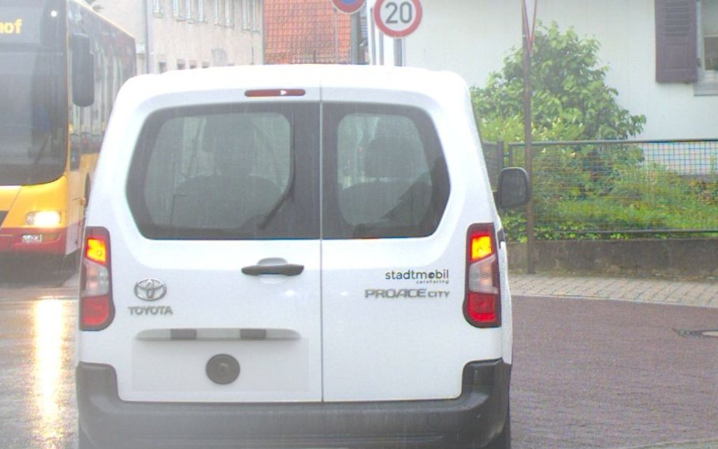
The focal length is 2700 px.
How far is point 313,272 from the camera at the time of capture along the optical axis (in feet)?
34.5

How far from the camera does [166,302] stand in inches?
415

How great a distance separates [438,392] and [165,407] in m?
1.06

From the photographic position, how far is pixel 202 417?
10.5 metres

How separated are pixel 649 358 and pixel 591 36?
1477cm

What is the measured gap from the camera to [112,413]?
34.4ft

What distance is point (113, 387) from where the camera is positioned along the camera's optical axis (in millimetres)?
10528

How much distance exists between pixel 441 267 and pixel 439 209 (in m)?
0.23

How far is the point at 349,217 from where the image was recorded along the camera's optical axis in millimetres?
10504

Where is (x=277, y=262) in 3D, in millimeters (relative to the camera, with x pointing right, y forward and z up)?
(-320, 10518, -148)

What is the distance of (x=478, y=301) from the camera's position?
34.6 feet

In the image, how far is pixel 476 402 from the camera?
10.6 meters

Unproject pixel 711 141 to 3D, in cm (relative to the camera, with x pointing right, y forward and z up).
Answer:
(425, 3257, 99)

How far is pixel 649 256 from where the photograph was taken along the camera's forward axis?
22.9 metres

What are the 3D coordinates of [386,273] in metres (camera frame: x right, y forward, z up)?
(0.11, 10.50, -0.19)

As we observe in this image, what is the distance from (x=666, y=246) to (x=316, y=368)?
12696mm
